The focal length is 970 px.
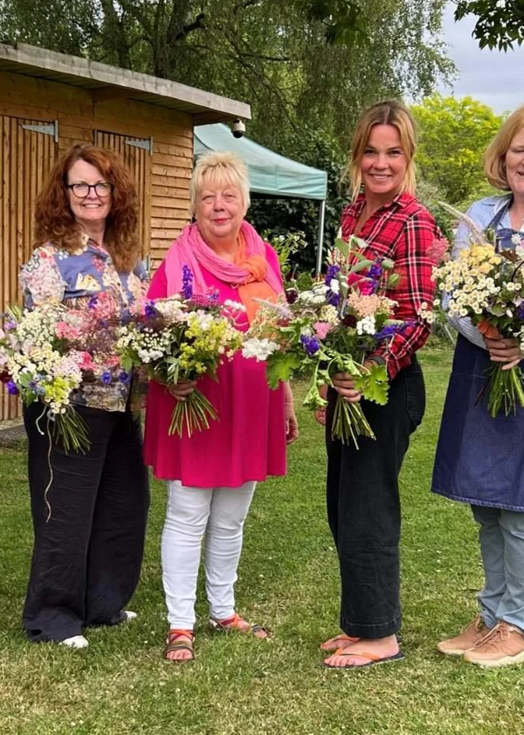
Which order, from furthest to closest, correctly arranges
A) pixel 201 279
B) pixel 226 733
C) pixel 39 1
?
pixel 39 1 > pixel 201 279 > pixel 226 733

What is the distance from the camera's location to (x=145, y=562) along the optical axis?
504 centimetres

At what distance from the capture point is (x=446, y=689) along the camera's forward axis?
11.3 ft

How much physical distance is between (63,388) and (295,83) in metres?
15.1

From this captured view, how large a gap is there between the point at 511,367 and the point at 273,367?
0.80 m

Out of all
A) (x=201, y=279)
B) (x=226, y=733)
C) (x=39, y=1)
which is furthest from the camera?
(x=39, y=1)

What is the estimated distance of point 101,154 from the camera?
3633 millimetres

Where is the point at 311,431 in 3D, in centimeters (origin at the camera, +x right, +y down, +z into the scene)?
(45, 60, 923)

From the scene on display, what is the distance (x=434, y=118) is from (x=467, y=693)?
149ft

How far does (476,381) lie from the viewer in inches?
141

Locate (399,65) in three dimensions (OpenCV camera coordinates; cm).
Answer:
(251, -556, 1813)

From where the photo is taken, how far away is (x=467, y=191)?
39847 millimetres

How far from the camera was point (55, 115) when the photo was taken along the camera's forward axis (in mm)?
8632

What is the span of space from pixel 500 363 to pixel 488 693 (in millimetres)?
1119

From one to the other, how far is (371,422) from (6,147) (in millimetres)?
5755

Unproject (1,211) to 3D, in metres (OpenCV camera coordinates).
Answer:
(-2.26, -1.36, 8.27)

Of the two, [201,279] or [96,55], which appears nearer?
[201,279]

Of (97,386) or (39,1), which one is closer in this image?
(97,386)

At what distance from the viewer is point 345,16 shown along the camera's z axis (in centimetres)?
755

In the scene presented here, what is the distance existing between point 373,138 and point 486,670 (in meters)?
1.94

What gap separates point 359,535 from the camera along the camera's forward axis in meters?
3.55

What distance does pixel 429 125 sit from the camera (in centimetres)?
4610

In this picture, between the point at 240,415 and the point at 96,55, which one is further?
the point at 96,55
